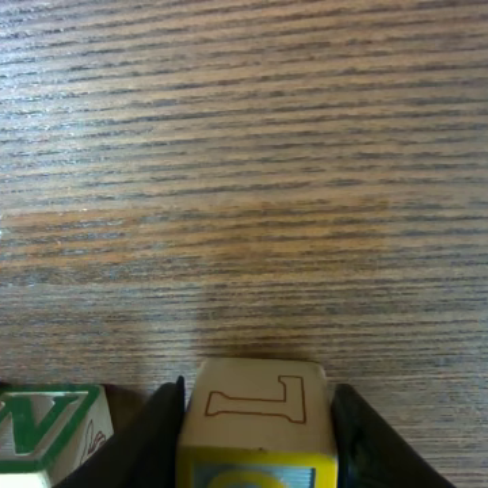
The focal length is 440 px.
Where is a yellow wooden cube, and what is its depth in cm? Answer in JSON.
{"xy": [256, 435], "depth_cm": 7.6}
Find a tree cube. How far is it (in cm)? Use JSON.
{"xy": [34, 433], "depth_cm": 9.4}
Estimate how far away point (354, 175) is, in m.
0.092
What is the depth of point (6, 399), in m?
0.107
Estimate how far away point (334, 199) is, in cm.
9.4
